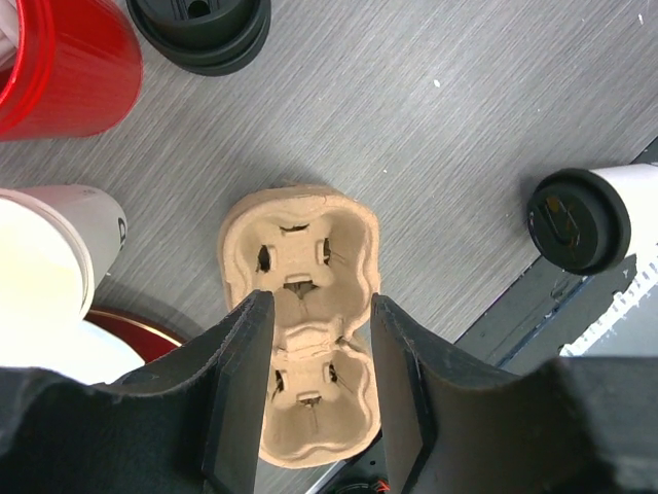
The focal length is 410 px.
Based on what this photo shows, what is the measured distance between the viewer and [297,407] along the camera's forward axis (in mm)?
344

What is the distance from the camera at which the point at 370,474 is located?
0.422 meters

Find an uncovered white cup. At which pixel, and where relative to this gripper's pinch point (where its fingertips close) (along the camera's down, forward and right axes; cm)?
(41, 267), offset (-0.9, 4.5, -13.7)

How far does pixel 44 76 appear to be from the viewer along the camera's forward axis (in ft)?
0.543

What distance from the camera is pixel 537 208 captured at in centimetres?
34.2

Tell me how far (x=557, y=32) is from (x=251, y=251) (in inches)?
12.05

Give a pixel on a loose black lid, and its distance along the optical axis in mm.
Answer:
[199,25], 237 mm

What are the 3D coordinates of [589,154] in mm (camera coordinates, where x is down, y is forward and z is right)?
(-86, 366, 238)

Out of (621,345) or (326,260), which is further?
(621,345)

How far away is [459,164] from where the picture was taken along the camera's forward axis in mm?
347

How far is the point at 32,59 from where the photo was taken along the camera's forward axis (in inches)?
6.06

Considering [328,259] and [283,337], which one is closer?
[283,337]

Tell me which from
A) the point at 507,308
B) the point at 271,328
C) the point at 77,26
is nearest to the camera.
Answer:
the point at 271,328

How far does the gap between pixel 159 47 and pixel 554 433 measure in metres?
0.290

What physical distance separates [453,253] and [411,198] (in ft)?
0.224

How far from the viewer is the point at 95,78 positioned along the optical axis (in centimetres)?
21.5

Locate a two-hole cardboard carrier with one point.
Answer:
(298, 221)

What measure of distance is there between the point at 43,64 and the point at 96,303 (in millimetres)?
219

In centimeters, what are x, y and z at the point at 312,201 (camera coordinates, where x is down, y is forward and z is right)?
(-2.9, 24.9, -1.1)

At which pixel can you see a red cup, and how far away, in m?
(62,62), 0.174 m

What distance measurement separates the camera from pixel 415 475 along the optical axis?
0.257 ft
